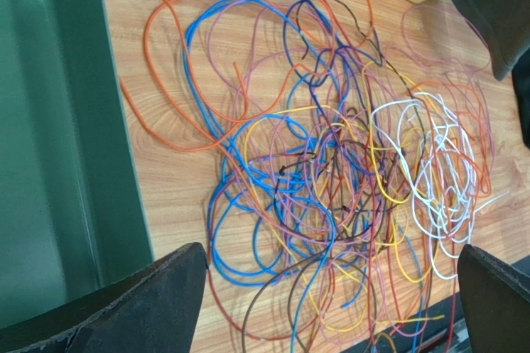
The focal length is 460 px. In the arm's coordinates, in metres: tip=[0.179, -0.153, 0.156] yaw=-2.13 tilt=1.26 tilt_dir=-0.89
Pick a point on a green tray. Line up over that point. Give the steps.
Green tray: at (0, 151)
Spot straight below the gripper: (139, 278)
Error right in the image ≈ -0.073 m
Error up in the image ≈ 0.054 m
Image right, in the arm's axes = (cos(yaw), sin(yaw)) = (cos(-2.13), sin(-2.13)) = (-0.531, -0.848)
Image up, in the arm's axes = (-sin(yaw), cos(yaw)) = (0.848, -0.531)
Move = error right · image right + error up · image up = -0.073 · (-0.531, -0.848) + 0.054 · (0.848, -0.531) = (0.085, 0.033) m
Goal = tip + move = (0.179, -0.153) + (0.085, 0.033) = (0.264, -0.120) m
Distance to move = √(0.085² + 0.033²) = 0.091 m
Lined up already (within 0.02 m)? 0.091 ≥ 0.02, so no
